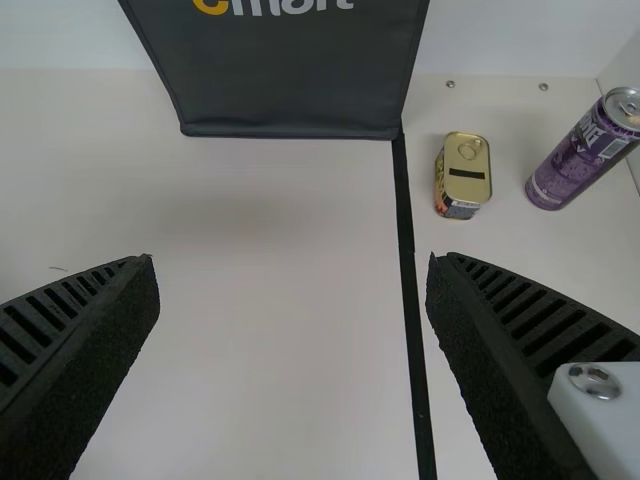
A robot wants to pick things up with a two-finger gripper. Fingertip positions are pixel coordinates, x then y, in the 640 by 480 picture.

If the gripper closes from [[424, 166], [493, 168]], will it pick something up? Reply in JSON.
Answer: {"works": true}

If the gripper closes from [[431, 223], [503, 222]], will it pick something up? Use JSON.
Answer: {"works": false, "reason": "slips"}

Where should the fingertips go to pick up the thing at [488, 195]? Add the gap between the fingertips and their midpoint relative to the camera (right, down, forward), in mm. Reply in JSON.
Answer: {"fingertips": [[425, 172], [492, 202]], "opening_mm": 90, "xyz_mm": [172, -66, 489]}

